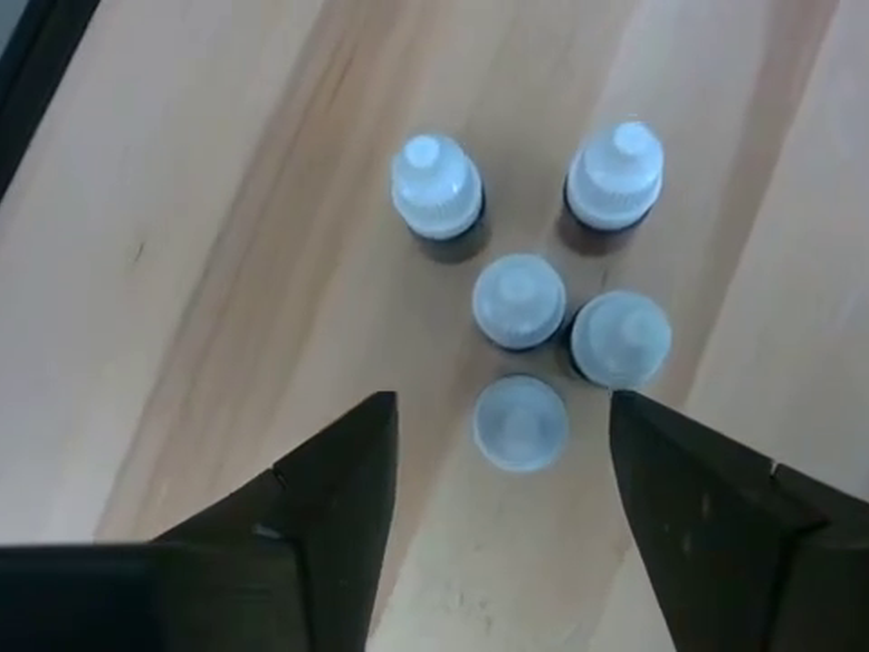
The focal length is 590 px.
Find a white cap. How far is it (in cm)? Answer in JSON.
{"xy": [522, 413], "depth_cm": 10.3}
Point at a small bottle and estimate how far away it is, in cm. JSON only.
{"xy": [437, 187], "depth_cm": 10.6}
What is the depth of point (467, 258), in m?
0.15
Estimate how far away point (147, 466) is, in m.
0.15
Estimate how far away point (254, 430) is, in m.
0.15
